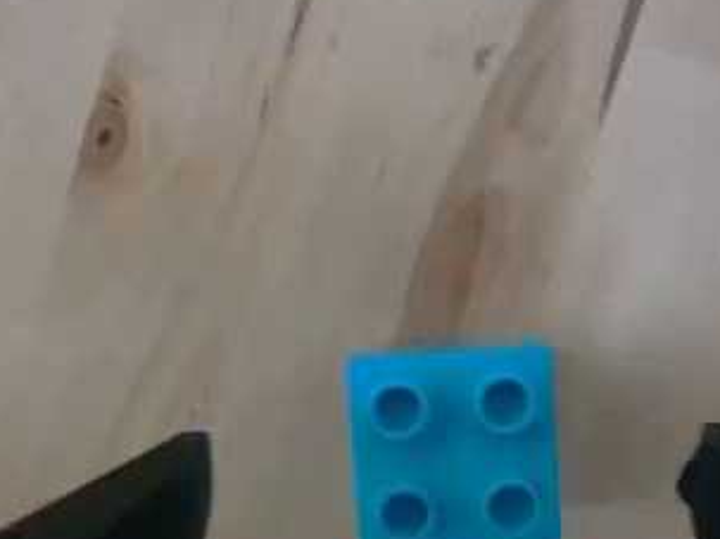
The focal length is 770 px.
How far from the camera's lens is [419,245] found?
13.8cm

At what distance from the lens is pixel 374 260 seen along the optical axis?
0.455 ft

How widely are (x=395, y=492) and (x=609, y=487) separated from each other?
45mm

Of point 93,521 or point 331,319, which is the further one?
point 331,319

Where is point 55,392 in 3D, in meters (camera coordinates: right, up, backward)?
(-0.057, -0.023, -0.143)

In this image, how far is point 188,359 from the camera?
0.464 ft

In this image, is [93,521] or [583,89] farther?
[583,89]

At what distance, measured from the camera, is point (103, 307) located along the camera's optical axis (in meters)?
0.143

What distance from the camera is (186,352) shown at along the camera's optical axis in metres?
0.141

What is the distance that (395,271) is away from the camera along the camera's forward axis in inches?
5.44

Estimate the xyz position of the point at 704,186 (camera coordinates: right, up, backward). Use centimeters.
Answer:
(6.0, 1.4, -13.4)

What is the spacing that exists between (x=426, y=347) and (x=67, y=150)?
2.94 inches

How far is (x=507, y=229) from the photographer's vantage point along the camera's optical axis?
0.137 m

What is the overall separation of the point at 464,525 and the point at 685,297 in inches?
2.22

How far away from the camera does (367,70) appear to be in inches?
5.47

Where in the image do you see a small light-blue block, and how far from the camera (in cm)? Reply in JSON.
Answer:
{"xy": [452, 445], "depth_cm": 11.7}

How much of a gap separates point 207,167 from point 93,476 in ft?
0.201

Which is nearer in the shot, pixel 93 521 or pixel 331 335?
pixel 93 521
